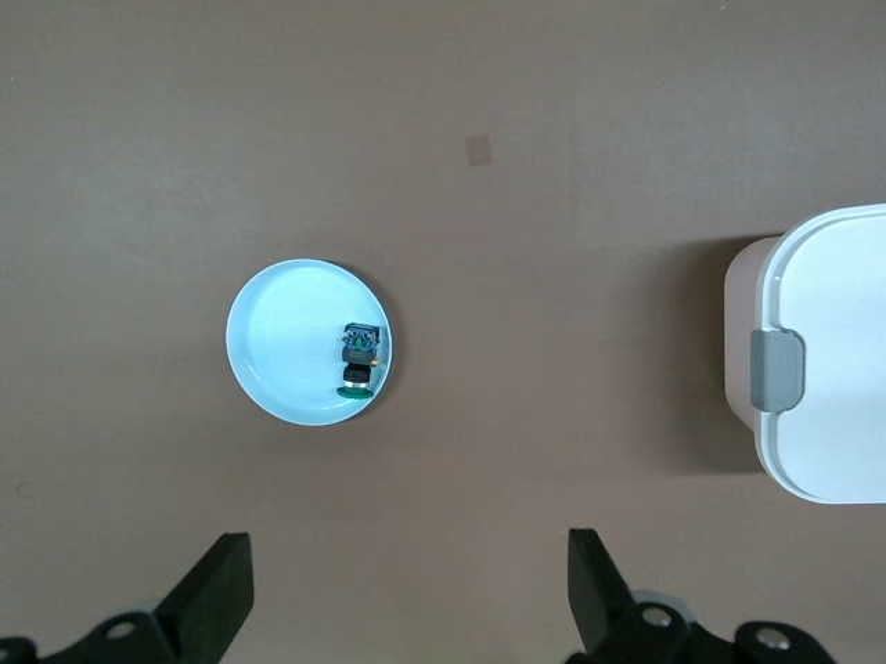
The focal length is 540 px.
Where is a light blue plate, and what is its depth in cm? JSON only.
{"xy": [291, 314], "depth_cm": 59.7}
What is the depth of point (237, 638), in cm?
67.8
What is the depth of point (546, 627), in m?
0.64
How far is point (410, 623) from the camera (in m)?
0.65
